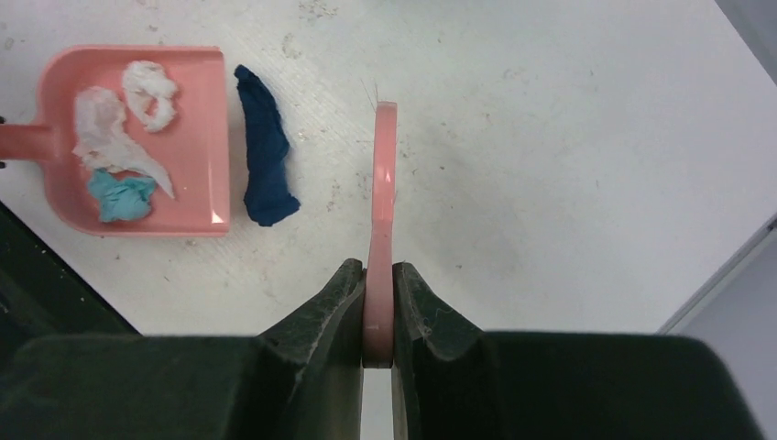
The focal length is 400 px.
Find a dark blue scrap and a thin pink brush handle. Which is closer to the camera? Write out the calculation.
Dark blue scrap: pixel (270, 202), depth ≈ 38.7 cm
Thin pink brush handle: pixel (378, 289), depth ≈ 12.0 cm
Comparison: 12.0 < 38.7
Closer: thin pink brush handle
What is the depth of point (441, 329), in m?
0.081
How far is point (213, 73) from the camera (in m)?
0.316
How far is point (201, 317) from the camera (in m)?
0.397
